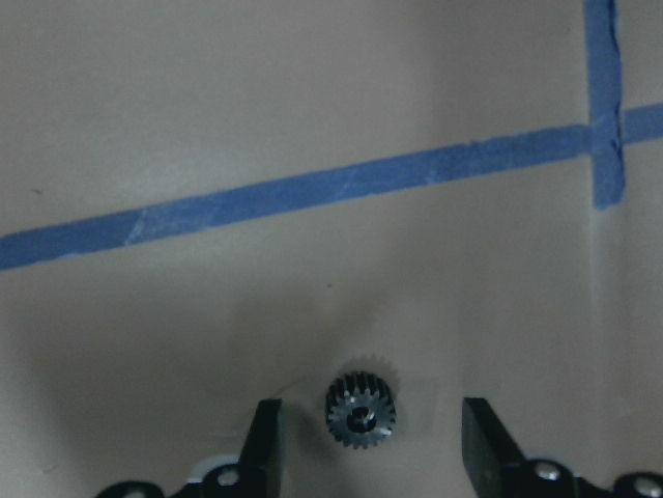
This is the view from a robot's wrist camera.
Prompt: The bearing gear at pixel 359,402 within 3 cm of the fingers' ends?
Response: Yep

